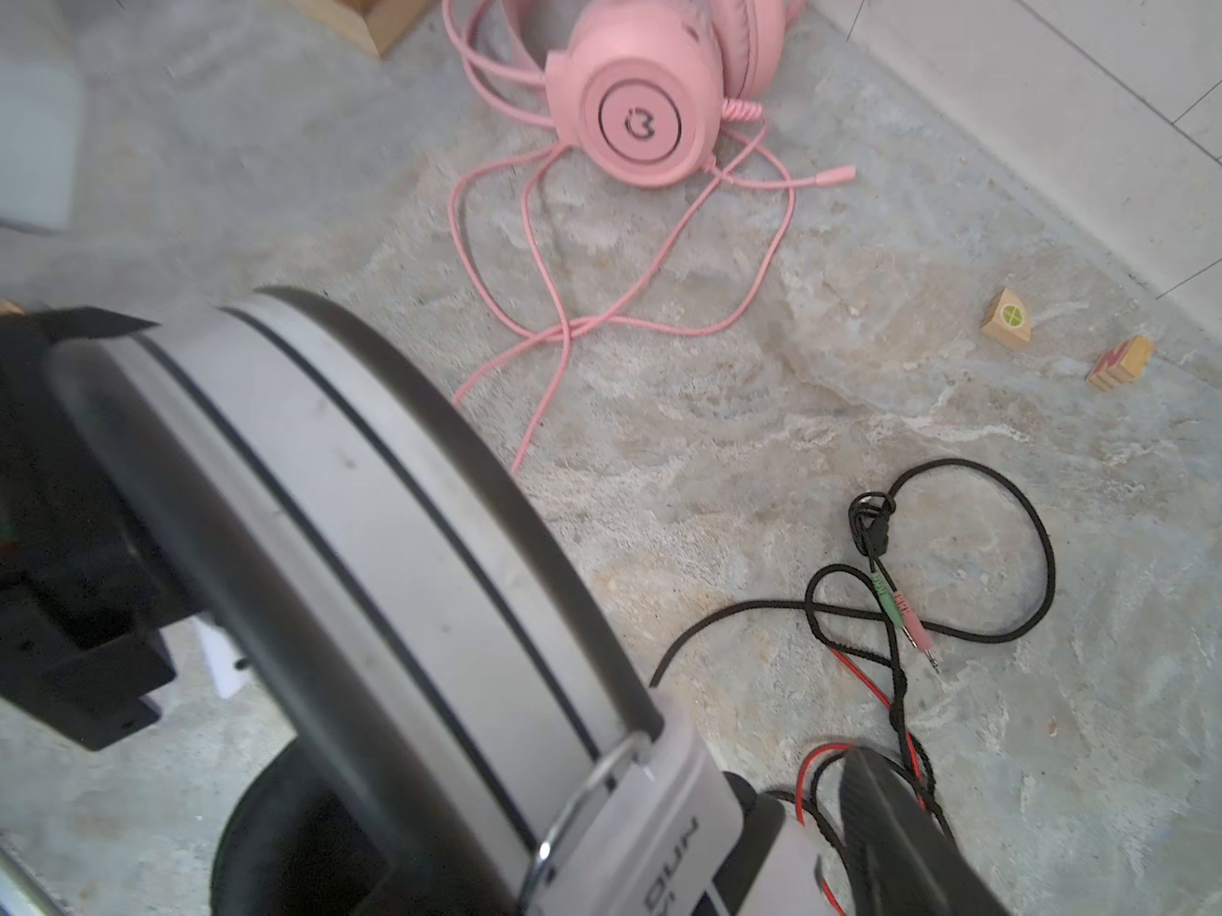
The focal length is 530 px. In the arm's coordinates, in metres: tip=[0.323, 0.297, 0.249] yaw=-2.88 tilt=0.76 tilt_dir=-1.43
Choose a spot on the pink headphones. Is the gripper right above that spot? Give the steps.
Pink headphones: at (657, 73)
Spot straight below the gripper: (632, 687)
Gap right in the image: about 0.004 m
Gap up in the image: about 0.315 m
Image right, in the arm's axes = (cos(yaw), sin(yaw)) = (cos(-2.88), sin(-2.88)) = (-0.966, -0.259)
Image up, in the arm's axes = (-sin(yaw), cos(yaw)) = (0.259, -0.966)
Move = gap right * image right + gap up * image up = 0.004 * (-0.966, -0.259) + 0.315 * (0.259, -0.966) = (0.078, -0.305) m
Goal = tip + move = (0.323, 0.297) + (0.078, -0.305) = (0.401, -0.008) m
Length of the move = sqrt(0.078^2 + (-0.305)^2) = 0.315 m
Lined up (within 0.02 m)? 0.315 >= 0.02, so no
